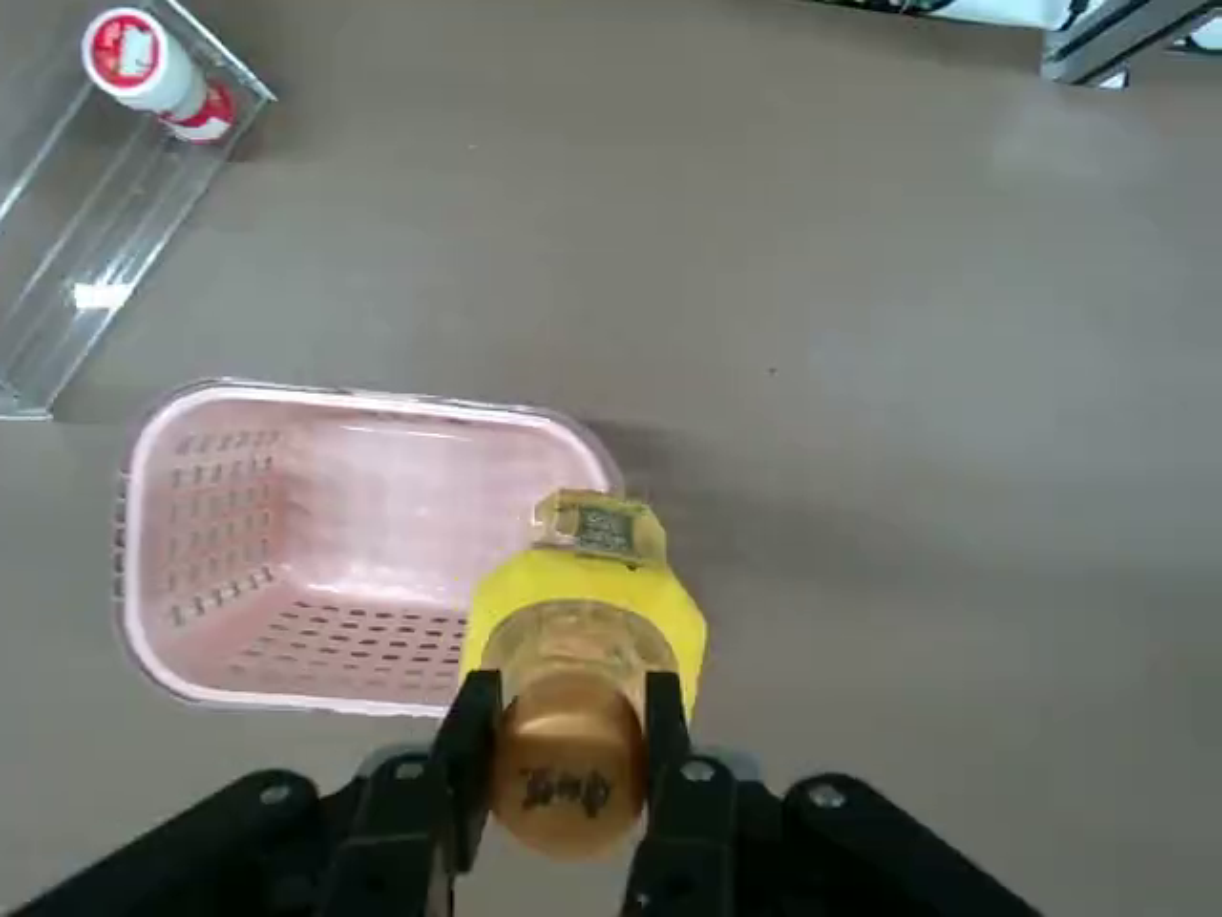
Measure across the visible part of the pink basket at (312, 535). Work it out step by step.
Physical size ≈ 19.7 cm
Edge pixels: (352, 711), (377, 395)
Size in pixels = √((377 - 352)² + (711 - 395)²) = 317 px
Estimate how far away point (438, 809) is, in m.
0.10
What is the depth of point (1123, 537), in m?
0.66
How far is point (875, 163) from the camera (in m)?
0.61
